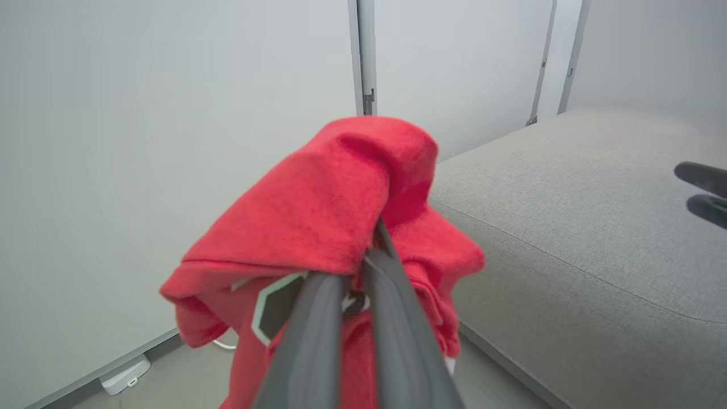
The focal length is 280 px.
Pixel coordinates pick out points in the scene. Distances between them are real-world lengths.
I want to know how far the point at x=528, y=98 is from the point at x=250, y=168.
129.7 cm
I'd like to know which is nearer the camera: the point at x=580, y=336 or the point at x=479, y=279.
the point at x=580, y=336
The point at x=62, y=385 and the point at x=77, y=107: which of them is farther from the lens?
the point at x=62, y=385
Need the camera-distance difference: the point at x=250, y=168 minus the point at x=91, y=113.
20.1 cm
Compute the depth of the point at x=528, y=98 in camera coordinates.
130.3 cm
